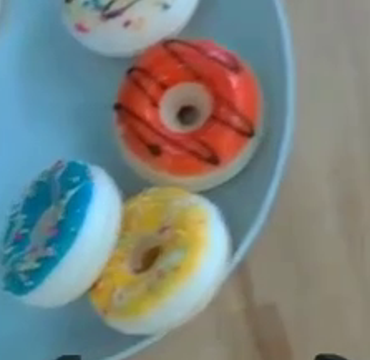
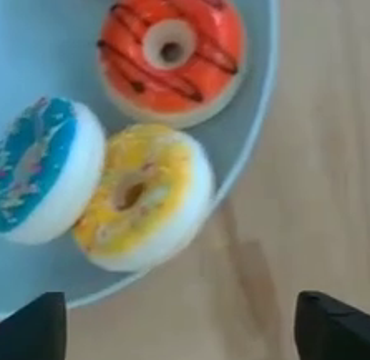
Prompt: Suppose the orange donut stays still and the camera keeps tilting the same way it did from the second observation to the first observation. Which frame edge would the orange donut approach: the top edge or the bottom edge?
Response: the bottom edge

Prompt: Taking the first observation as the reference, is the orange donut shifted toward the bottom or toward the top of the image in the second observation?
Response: toward the top

